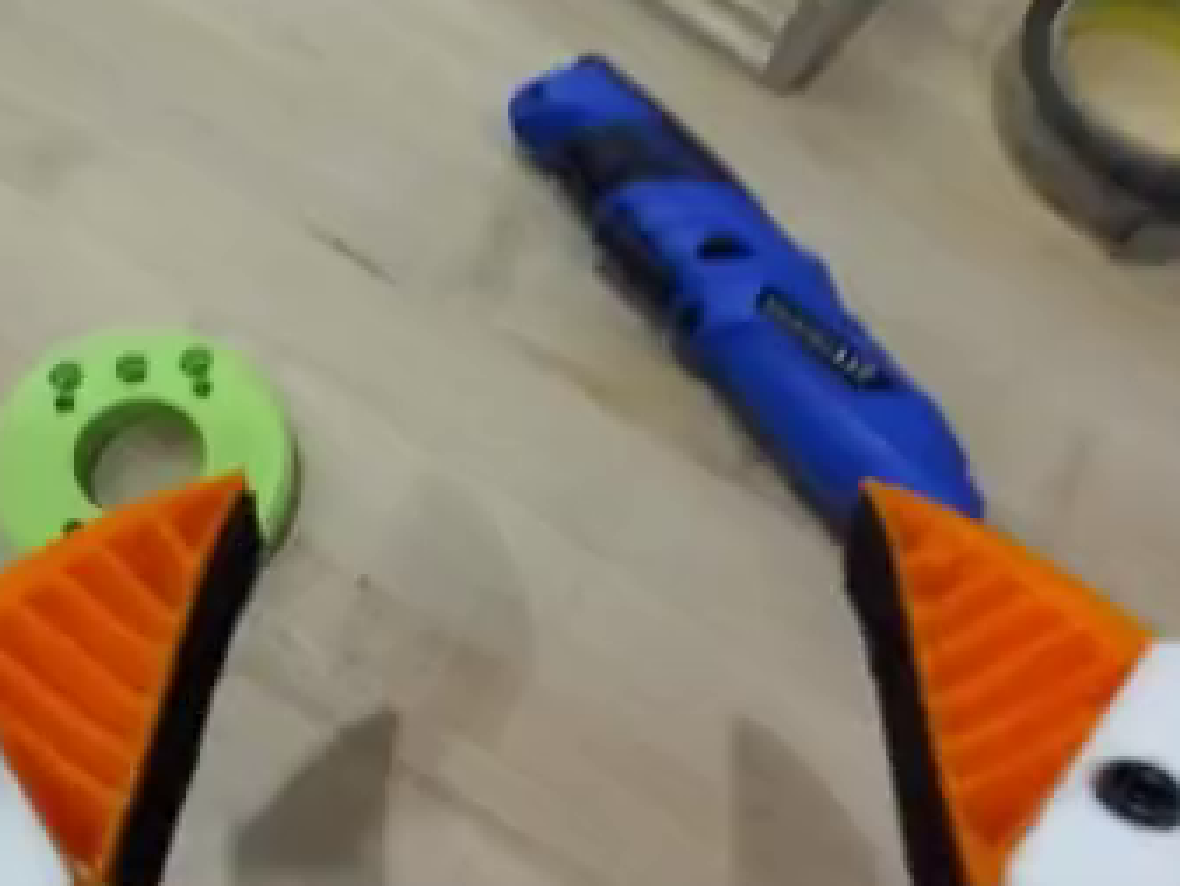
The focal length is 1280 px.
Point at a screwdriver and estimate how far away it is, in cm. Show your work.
Position in the image: (726, 288)
Edges: (681, 357), (809, 253)
Size in the image = √((809 − 681)² + (357 − 253)²) = 165 px
Physical size ≈ 5.2 cm
Distance from the camera = focal length × physical size ÷ size in the image = 1280 × 5.2 ÷ 165 = 40.3 cm
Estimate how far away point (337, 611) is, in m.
0.39
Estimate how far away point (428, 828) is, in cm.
36.9
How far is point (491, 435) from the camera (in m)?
0.41
